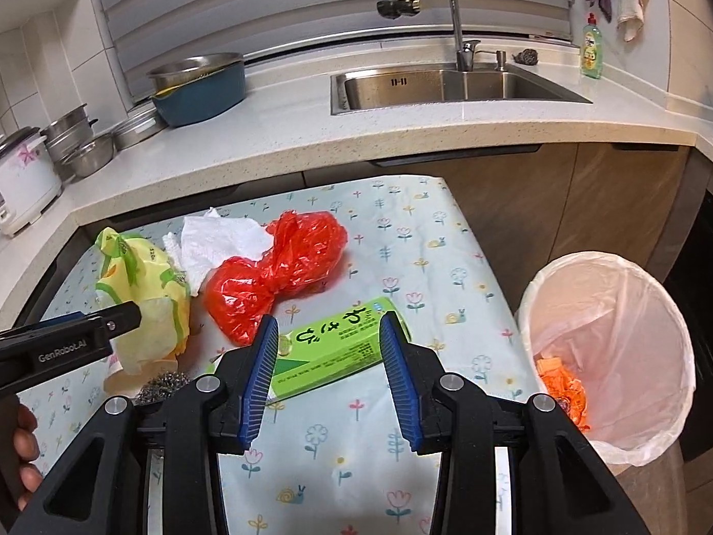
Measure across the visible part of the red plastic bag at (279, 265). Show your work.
Real size ≈ 14.5 cm
Edge pixels: (216, 321), (334, 218)
Size in the image = √((334 − 216)² + (321 − 218)²) = 157 px
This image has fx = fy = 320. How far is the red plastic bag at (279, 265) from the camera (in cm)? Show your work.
Depth = focal length × real size / size in the image = 320 × 14.5 / 157 = 29.6 cm
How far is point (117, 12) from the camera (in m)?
0.694
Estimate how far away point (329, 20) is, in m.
0.802
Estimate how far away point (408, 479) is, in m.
0.163
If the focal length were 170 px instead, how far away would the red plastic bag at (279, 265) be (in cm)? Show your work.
Depth = focal length × real size / size in the image = 170 × 14.5 / 157 = 15.7 cm
